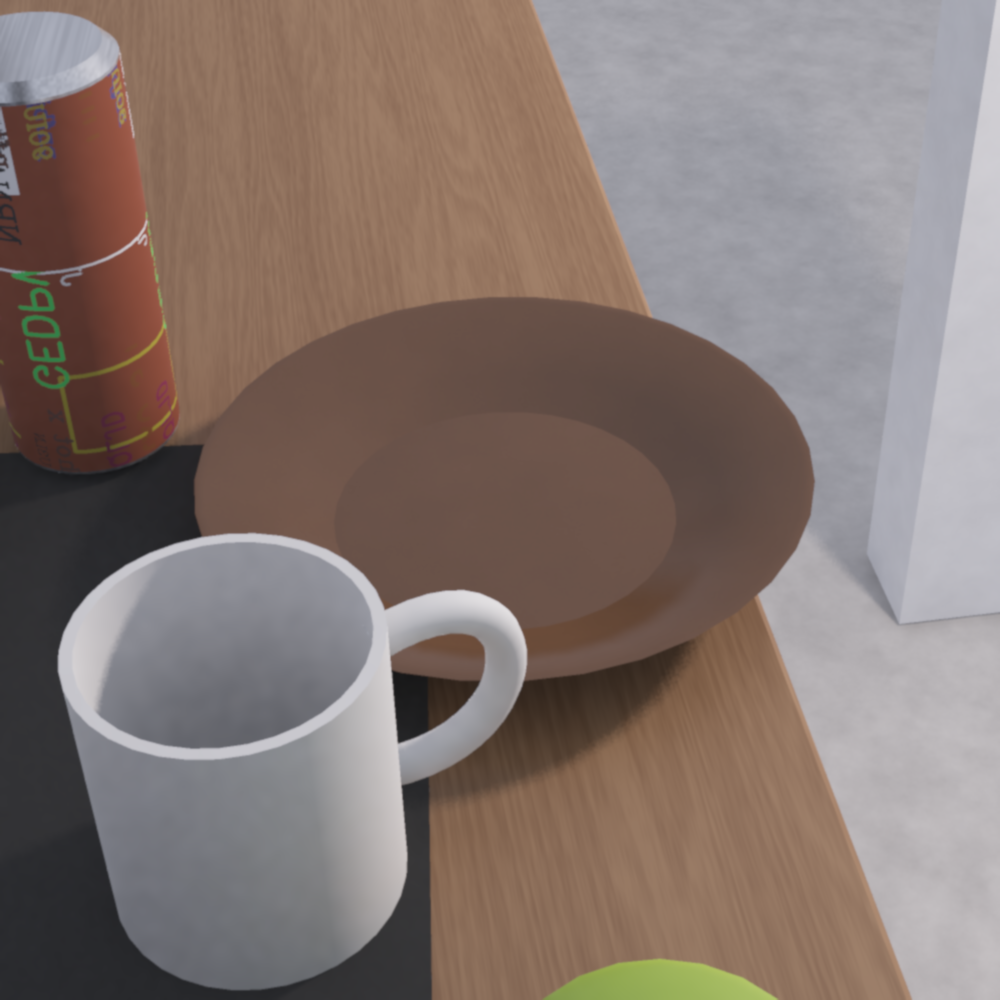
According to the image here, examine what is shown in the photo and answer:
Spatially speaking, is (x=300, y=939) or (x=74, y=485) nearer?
(x=300, y=939)

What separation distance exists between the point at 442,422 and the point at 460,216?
0.138 meters

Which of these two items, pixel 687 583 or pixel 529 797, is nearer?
pixel 529 797

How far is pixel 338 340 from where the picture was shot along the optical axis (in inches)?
23.03

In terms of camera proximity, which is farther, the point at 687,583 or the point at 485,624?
the point at 687,583

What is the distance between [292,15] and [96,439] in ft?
1.139

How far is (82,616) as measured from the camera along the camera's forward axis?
1.324ft

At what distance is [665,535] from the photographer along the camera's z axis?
53.3 centimetres

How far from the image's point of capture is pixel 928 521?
5.697 feet

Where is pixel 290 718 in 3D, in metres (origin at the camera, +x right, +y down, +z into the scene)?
(-0.053, 0.055, 0.458)

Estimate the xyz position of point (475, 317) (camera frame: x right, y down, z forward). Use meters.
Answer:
(-0.008, -0.060, 0.597)

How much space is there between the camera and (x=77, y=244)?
514mm

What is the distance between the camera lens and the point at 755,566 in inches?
19.59

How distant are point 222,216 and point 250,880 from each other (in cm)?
35.9

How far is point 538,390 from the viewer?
1.922ft

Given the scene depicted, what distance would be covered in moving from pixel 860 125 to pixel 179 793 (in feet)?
7.955

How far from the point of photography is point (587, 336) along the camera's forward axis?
0.591m

